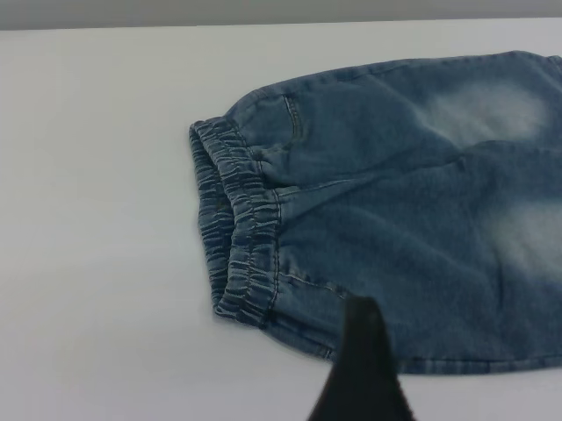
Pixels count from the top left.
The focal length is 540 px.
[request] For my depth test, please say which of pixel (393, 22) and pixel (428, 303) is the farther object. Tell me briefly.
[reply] Pixel (393, 22), by depth.
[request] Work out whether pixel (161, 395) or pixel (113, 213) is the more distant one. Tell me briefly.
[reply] Pixel (113, 213) is more distant.
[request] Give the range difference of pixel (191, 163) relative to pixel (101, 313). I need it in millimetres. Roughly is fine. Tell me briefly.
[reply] The gap is 107 mm.
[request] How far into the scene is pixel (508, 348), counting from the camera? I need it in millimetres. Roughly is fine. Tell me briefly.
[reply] Close to 463 mm.
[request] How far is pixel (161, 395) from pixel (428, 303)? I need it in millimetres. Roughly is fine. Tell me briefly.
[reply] 235 mm or so.
